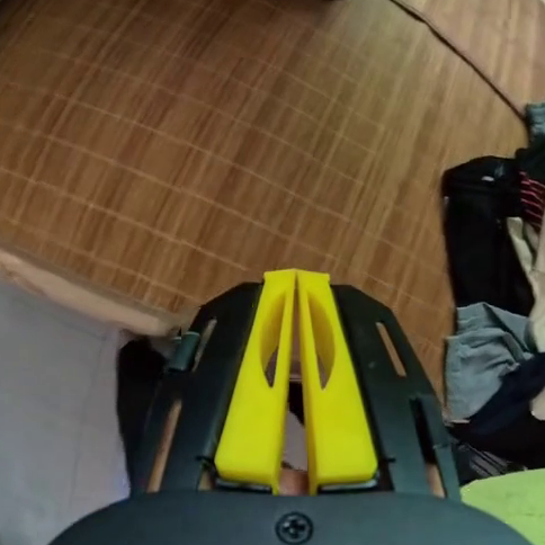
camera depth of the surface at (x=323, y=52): 567 mm
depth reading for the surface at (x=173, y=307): 535 mm
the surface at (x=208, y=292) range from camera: 544 mm
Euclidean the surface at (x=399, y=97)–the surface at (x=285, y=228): 408 mm
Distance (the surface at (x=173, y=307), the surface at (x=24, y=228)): 309 mm
